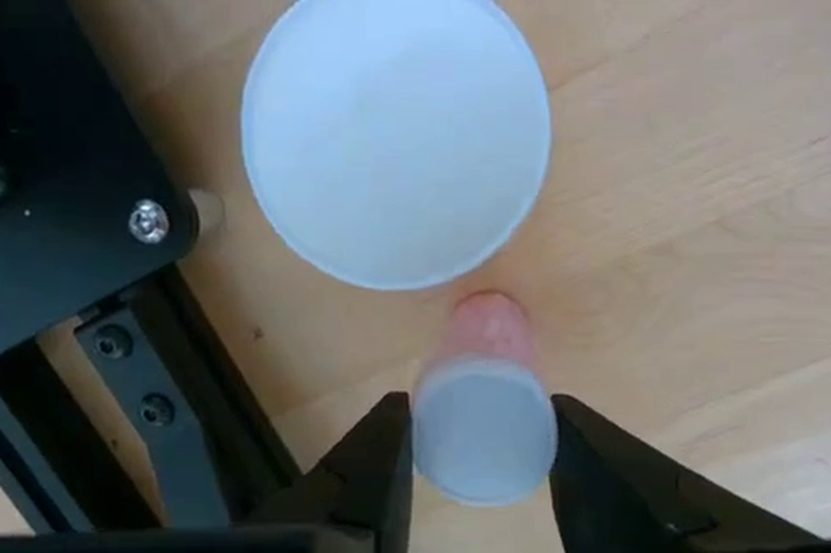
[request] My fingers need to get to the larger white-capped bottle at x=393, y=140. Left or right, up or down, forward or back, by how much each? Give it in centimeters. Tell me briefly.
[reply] It needs 1.5 cm to the left, 5.2 cm up and 1.5 cm back.
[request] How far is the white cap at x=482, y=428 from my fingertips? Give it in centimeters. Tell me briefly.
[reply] About 1.5 cm.
